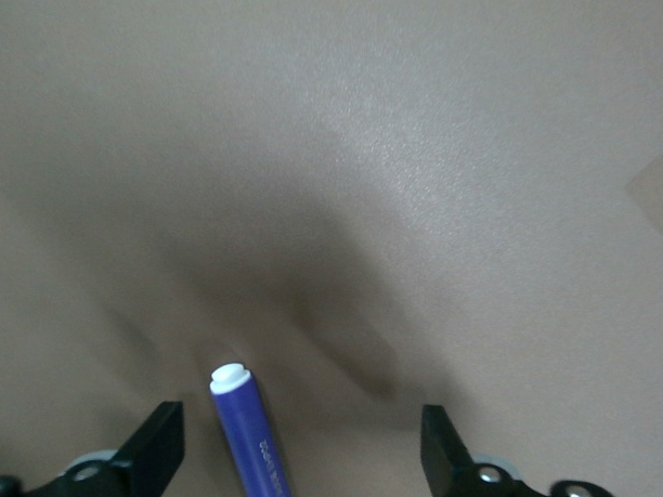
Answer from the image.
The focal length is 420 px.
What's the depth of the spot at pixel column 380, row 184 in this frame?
14.9 cm
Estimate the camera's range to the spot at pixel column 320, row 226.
15.1 cm
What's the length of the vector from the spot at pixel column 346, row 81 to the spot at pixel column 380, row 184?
3.7 cm
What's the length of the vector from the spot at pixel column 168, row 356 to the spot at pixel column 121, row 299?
2.8 cm
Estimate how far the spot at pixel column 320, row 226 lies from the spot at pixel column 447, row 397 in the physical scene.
8.2 cm
